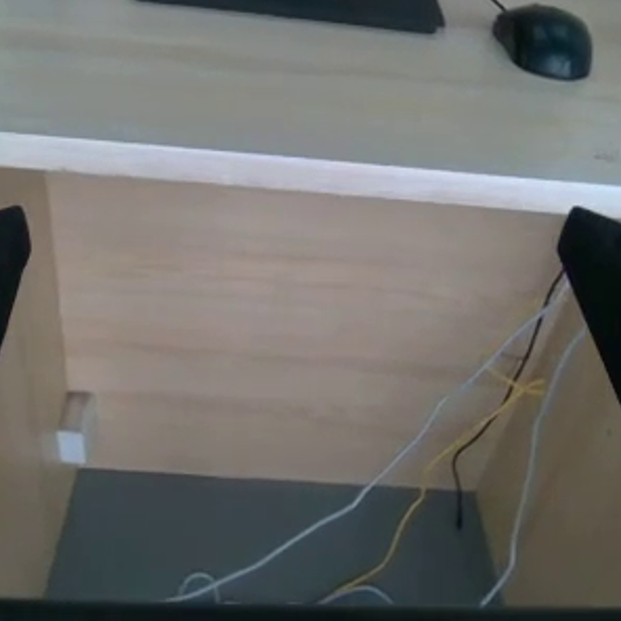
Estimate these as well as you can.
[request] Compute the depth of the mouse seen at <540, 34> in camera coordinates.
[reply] 449 mm.
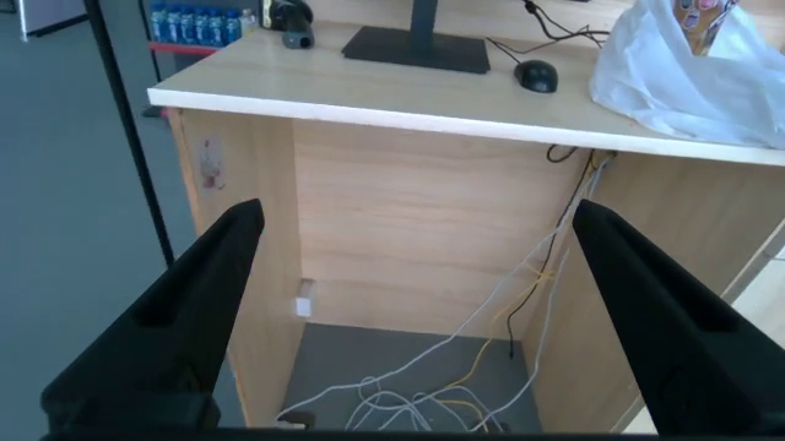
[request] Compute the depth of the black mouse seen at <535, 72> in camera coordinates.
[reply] 557 mm.
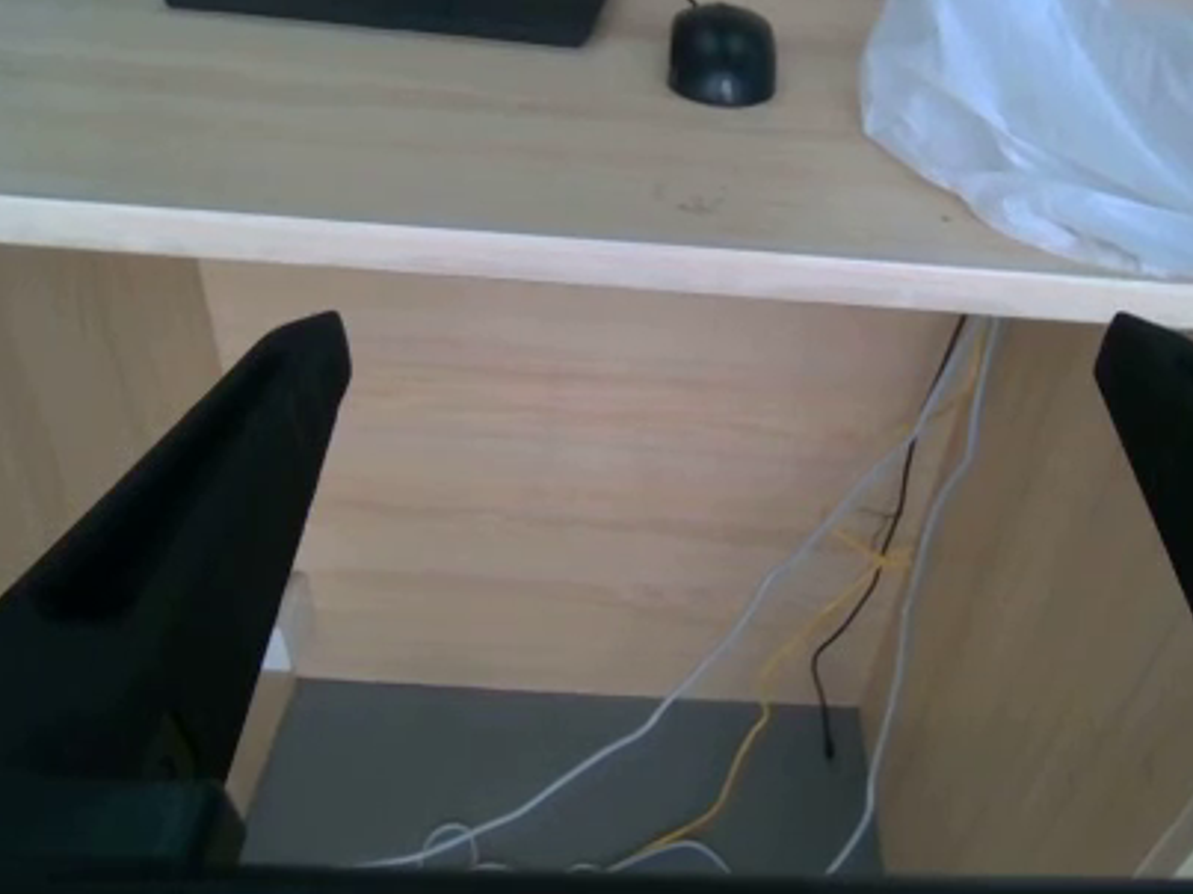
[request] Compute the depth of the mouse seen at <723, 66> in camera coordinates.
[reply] 445 mm.
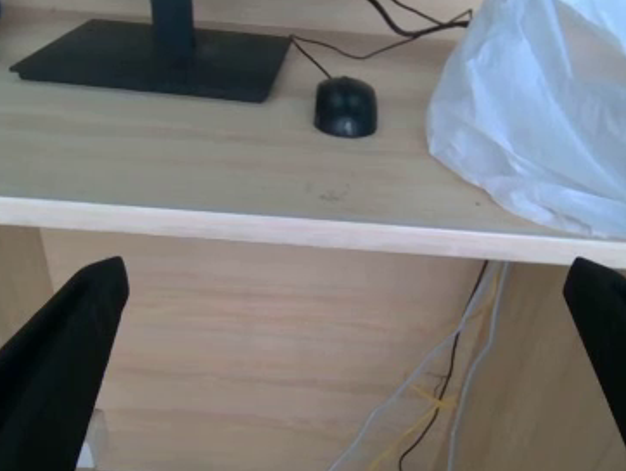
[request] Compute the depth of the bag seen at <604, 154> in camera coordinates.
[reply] 323 mm.
